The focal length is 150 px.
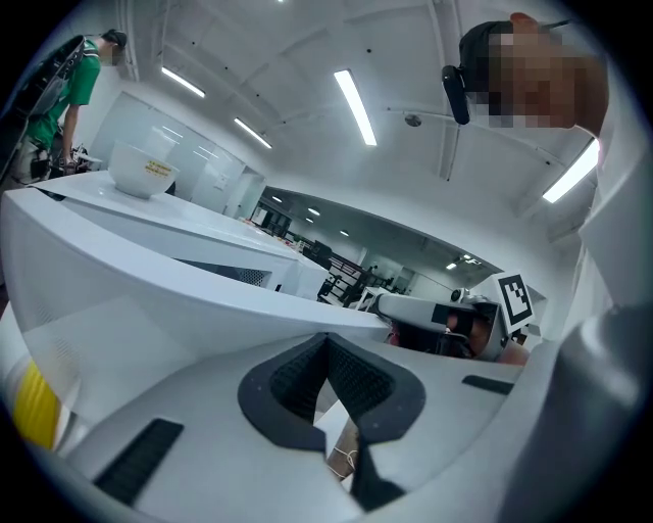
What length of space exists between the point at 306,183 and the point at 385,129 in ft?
8.130

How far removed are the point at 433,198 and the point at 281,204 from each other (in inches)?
188.96

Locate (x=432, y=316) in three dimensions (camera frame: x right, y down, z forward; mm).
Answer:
(106, 58, 131)

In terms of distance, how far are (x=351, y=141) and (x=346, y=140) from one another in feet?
0.473

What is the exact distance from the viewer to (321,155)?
3900 millimetres

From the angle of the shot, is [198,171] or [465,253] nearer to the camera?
[465,253]

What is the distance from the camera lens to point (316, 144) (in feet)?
12.540

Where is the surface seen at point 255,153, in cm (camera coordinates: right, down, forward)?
(-237.6, -357.8, 438.9)

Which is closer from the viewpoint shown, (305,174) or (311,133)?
(311,133)

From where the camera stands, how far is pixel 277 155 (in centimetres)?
492.1

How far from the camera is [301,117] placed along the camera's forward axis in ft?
9.993

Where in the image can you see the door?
[205,291]

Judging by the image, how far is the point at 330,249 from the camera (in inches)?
84.23

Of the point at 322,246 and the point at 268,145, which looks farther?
the point at 268,145

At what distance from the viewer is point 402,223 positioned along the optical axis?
112.61 inches

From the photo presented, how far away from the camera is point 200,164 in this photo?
3.254 meters

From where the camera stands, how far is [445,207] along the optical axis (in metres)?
2.461

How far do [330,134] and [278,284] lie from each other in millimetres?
4304
